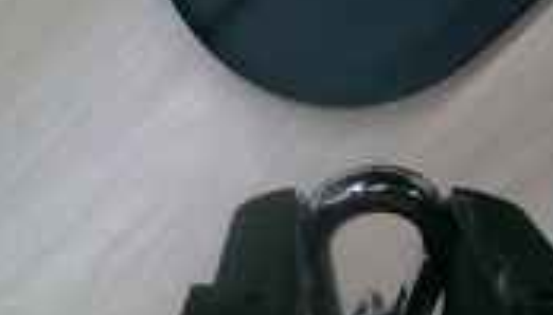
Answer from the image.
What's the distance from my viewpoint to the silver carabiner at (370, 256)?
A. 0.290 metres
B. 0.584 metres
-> A
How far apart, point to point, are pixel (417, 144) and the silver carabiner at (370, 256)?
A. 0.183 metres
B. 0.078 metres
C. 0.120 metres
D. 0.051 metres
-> D
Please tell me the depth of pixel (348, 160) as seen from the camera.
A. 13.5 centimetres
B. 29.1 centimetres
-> B
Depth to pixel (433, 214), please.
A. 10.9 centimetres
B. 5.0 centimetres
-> A
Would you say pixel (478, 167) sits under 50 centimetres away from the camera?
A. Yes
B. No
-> A
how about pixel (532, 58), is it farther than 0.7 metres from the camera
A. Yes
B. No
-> B
